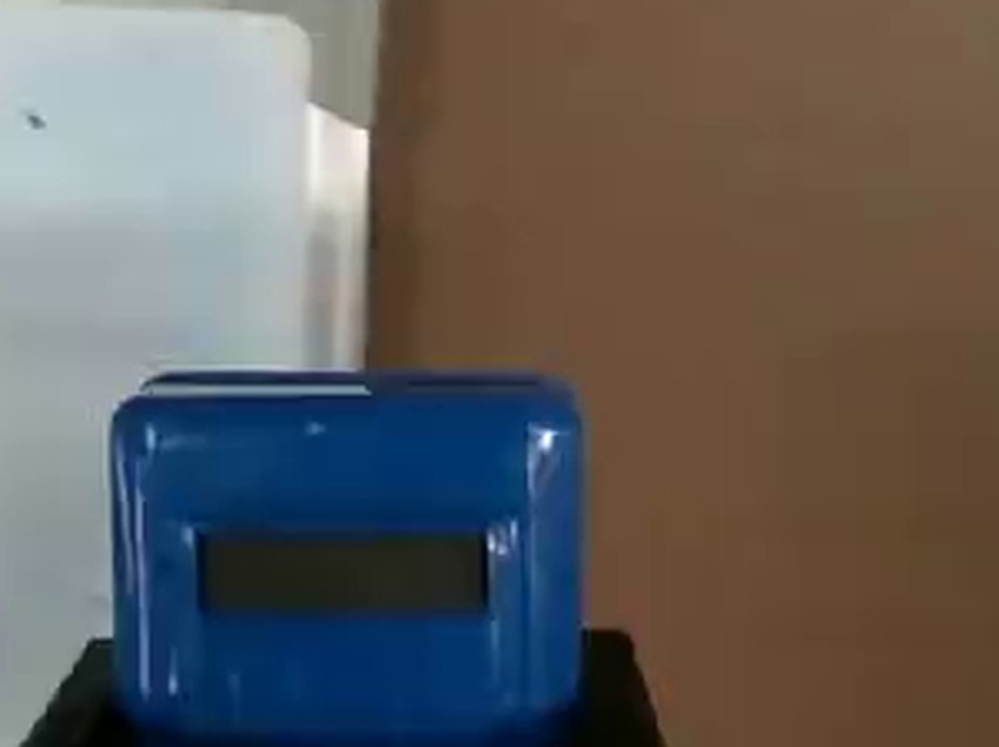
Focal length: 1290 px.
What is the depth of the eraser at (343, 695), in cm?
13.4
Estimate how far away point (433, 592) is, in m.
0.130
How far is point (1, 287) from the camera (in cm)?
35.6
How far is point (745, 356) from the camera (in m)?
0.352
